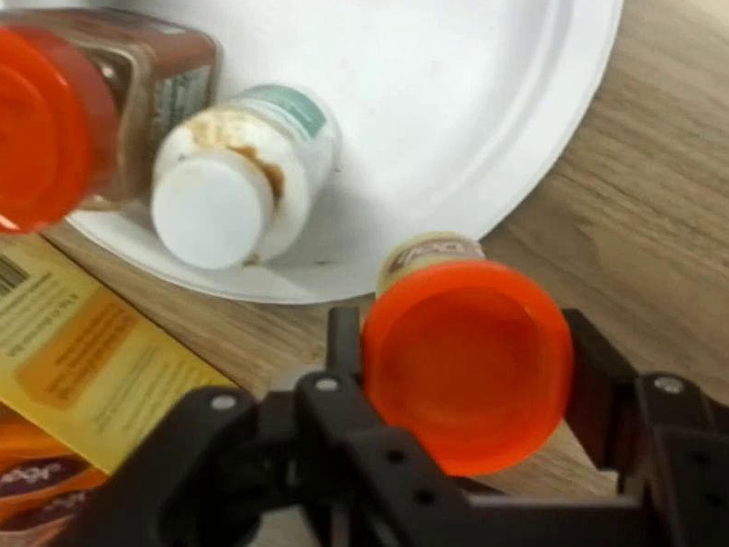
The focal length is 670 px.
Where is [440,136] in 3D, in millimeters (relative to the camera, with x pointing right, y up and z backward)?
(27, 48, -238)

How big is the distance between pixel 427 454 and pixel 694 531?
0.03 m

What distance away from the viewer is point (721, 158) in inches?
9.37

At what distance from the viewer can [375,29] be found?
226 mm

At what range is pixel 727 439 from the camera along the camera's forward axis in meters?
0.10

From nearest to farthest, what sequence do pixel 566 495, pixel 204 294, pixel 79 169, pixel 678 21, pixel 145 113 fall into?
pixel 79 169 → pixel 145 113 → pixel 678 21 → pixel 204 294 → pixel 566 495

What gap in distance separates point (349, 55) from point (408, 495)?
0.18 metres

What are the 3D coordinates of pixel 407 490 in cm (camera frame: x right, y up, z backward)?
(0.6, -2.9, -9.0)

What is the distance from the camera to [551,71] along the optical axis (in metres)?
0.21

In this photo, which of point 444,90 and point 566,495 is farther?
point 566,495

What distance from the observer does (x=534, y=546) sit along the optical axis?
0.291 feet

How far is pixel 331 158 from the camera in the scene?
0.22 m

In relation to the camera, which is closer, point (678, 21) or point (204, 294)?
point (678, 21)

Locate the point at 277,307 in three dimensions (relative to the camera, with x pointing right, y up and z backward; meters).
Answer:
(-0.035, -0.014, -0.271)

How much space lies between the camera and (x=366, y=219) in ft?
0.80

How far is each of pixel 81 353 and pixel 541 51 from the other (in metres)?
0.18

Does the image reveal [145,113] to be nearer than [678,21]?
Yes

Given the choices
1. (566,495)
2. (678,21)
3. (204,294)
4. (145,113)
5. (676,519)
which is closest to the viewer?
(676,519)

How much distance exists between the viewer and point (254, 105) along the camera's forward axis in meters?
0.18

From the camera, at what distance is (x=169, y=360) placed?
0.858ft

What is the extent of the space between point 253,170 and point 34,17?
64 millimetres

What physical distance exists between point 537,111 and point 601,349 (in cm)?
10.0

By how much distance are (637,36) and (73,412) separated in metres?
0.22
